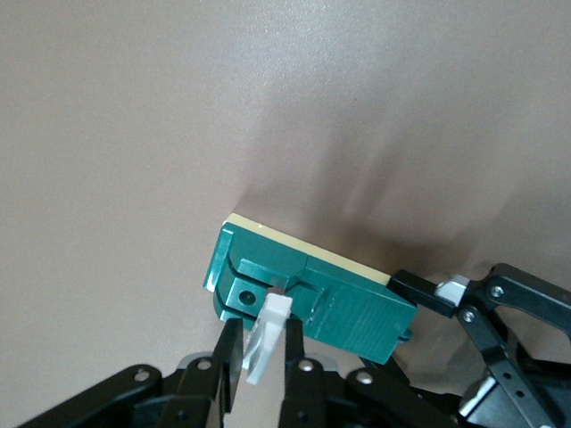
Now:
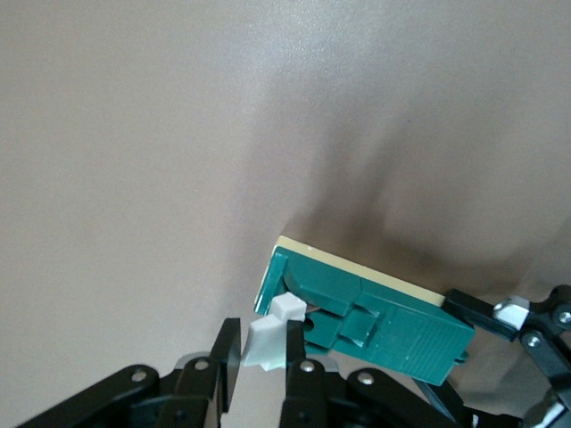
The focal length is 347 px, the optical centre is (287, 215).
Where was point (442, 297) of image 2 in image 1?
[388, 276]
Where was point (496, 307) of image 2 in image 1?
[438, 285]
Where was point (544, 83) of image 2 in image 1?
[484, 66]
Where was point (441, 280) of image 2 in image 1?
[389, 260]
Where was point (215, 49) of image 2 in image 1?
[166, 23]
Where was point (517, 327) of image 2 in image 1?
[456, 304]
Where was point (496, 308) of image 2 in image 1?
[438, 286]
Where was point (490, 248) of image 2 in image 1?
[436, 229]
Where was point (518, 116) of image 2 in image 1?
[460, 97]
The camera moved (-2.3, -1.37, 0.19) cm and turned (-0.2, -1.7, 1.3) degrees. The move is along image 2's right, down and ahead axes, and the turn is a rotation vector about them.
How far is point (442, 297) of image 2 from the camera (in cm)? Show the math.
Same point in image 1: (388, 276)
Lens distortion: small
Without the rotation = (388, 276) rotated by (0.2, 1.7, -1.3) degrees = (401, 273)
Parallax in x = 401 − 442 = -41 px
Pixels from centre = 401 − 287 = 114 px
Depth = (focal length × move right − pixels from centre × move ahead) / parallax = (347 × (-2.3) − 114 × 0.19) / (-41) = (-798.1 − 21.66) / (-41) = -819.76 / (-41) = 20.0 cm
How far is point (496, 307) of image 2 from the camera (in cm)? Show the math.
Same point in image 1: (438, 285)
Lens distortion: small
Without the rotation = (438, 285) rotated by (0.2, 1.7, -1.3) degrees = (452, 281)
Parallax in x = 452 − 496 = -44 px
Pixels from centre = 452 − 287 = 165 px
Depth = (focal length × move right − pixels from centre × move ahead) / parallax = (347 × (-2.3) − 165 × 0.19) / (-44) = (-798.1 − 31.35) / (-44) = -829.45 / (-44) = 18.9 cm
